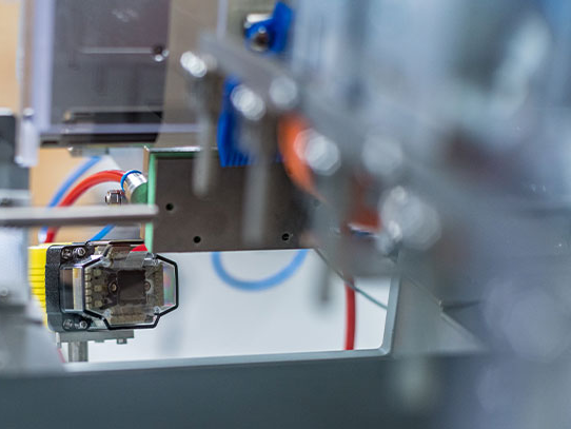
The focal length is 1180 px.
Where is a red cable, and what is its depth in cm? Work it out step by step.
Position in the image: (83, 189)
Endpoints: (44, 239), (118, 170)
Apparent size = sqrt((118 - 44)^2 + (239 - 170)^2) = 101 px
Real size: about 5.8 cm
Distance from the camera = focal length * real size / apparent size = 1180 * 5.8 / 101 = 67.8 cm
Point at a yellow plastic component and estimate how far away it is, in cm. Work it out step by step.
Position in the image: (38, 274)
Endpoints: (36, 246), (45, 324)
Apparent size = sqrt((45 - 36)^2 + (324 - 246)^2) = 79 px
Real size: about 4.0 cm
Distance from the camera = focal length * real size / apparent size = 1180 * 4.0 / 79 = 59.7 cm
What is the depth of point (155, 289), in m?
0.593
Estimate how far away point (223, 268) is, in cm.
94.4
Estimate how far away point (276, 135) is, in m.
0.438
